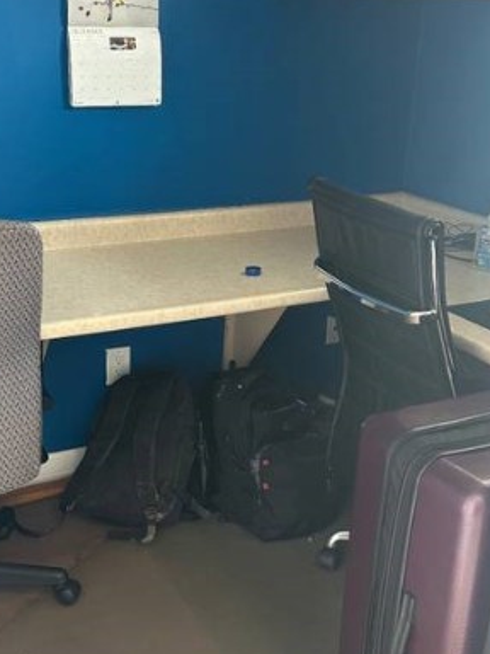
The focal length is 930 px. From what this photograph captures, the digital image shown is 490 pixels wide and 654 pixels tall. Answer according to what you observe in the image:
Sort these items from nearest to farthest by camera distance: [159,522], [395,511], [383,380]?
1. [395,511]
2. [383,380]
3. [159,522]

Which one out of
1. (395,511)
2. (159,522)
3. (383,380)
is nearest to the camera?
(395,511)

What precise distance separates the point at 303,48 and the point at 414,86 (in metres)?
0.43

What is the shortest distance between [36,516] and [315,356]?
113 centimetres

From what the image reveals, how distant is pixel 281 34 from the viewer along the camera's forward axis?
282 centimetres

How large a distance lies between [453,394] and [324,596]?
752mm

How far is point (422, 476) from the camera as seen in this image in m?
1.54

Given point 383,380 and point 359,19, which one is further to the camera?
point 359,19

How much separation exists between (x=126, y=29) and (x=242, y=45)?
0.38m

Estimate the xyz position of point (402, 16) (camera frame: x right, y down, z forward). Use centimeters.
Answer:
(50, -98, 299)

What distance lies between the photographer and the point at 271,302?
232cm

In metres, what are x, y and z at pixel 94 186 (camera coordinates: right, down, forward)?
(-0.43, -0.40, 2.67)

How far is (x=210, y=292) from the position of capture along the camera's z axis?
7.55ft

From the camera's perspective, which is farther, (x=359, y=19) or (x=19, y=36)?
(x=359, y=19)

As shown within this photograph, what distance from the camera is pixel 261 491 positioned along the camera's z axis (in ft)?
8.60

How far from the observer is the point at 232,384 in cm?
277

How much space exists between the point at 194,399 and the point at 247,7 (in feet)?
3.82

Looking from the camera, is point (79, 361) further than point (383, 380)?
Yes

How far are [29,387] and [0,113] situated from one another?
867 millimetres

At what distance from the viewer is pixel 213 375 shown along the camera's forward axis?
2.84 m

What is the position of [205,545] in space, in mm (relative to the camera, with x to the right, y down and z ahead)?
(-113, 619, 2617)

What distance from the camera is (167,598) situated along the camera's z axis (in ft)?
7.79

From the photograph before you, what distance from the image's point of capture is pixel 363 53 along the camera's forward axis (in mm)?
2963
